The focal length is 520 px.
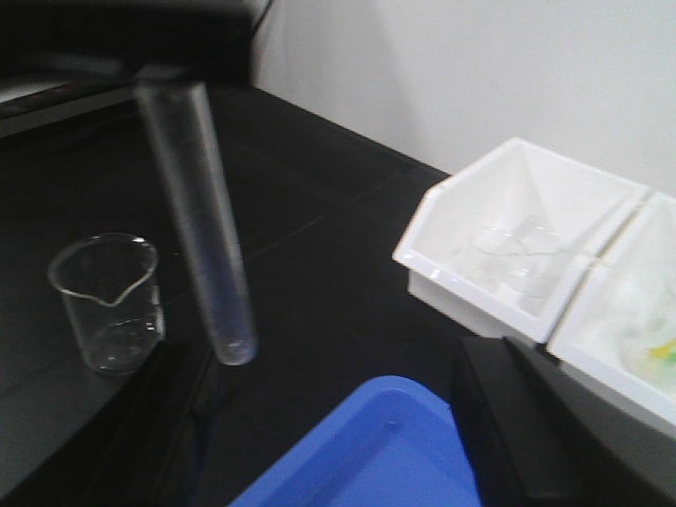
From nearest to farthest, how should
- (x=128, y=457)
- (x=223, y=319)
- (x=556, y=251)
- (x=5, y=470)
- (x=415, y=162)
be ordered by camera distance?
(x=128, y=457) → (x=223, y=319) → (x=5, y=470) → (x=556, y=251) → (x=415, y=162)

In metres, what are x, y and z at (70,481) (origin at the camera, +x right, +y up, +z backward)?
(-0.036, -0.033, -0.070)

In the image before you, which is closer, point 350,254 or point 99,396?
point 99,396

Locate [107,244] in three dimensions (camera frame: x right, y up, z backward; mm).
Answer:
(-195, -6, -442)

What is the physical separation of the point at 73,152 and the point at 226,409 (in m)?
0.526

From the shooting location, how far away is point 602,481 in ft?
0.225

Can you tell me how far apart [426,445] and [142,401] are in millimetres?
354

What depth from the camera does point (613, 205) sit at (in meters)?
0.581

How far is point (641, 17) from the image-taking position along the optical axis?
53.5cm

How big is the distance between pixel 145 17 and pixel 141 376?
0.071m

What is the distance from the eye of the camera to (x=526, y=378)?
0.310 ft

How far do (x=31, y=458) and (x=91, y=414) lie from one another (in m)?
0.050

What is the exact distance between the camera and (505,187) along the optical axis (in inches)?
24.40

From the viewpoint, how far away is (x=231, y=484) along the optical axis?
39.0 centimetres

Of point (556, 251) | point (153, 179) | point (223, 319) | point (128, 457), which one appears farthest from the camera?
point (153, 179)

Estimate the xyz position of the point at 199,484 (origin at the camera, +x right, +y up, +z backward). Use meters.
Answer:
(-0.102, -0.181, -0.385)

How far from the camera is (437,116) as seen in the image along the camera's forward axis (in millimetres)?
734

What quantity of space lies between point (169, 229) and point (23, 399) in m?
0.262

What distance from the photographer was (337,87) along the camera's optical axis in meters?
0.832

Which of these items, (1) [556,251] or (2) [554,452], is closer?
(2) [554,452]

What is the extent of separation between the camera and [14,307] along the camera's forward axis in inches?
20.12

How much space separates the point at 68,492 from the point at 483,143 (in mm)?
696

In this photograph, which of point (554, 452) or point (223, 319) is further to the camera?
point (223, 319)
